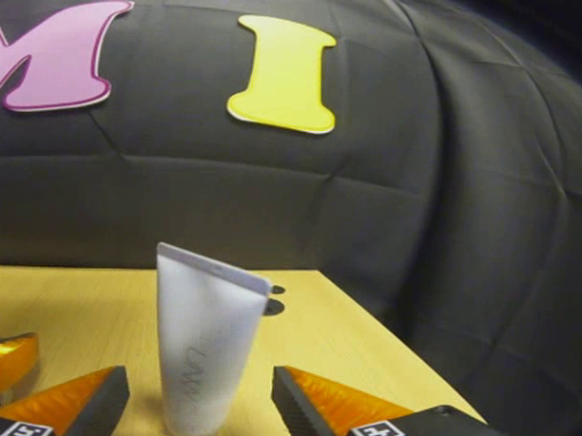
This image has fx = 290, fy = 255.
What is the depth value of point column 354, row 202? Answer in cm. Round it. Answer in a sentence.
I'd say 54 cm.
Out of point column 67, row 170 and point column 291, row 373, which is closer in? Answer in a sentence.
Point column 291, row 373 is nearer the lens.
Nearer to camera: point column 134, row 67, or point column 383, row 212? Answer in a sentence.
Point column 134, row 67 is the nearer one.
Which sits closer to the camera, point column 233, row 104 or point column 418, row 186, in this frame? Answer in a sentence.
Point column 233, row 104 is the nearer one.
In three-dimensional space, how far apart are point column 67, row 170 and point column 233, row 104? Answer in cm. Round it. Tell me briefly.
About 26 cm.
